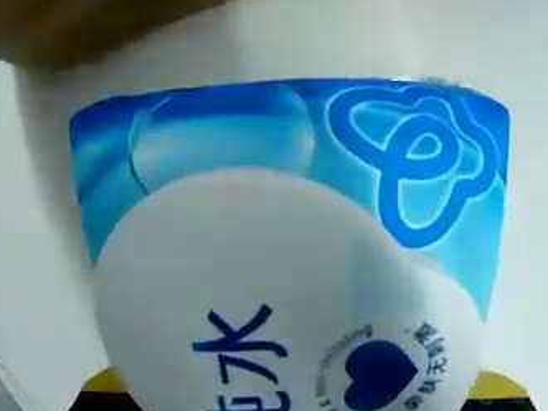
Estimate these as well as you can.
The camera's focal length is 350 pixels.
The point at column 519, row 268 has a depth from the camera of 4.9 inches.
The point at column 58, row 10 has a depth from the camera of 2.8 inches.
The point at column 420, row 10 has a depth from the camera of 4.2 inches.
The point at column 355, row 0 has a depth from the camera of 4.3 inches.
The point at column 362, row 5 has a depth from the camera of 4.3 inches.
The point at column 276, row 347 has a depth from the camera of 2.4 inches.
